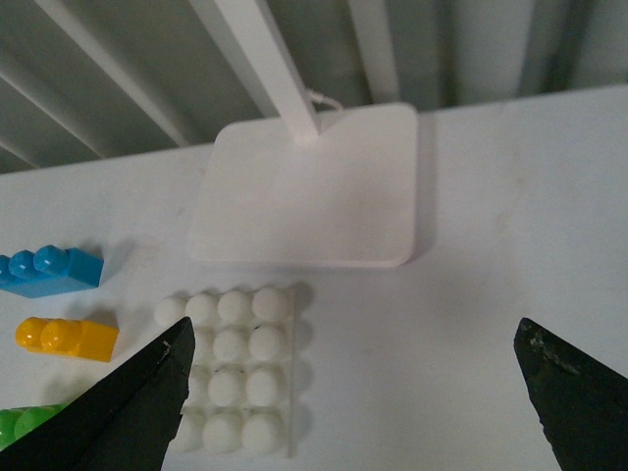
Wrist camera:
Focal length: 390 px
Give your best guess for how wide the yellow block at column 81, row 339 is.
Around 3.1 cm.
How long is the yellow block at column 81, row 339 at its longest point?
Around 8.9 cm.
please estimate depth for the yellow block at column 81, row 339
Around 35.8 cm.
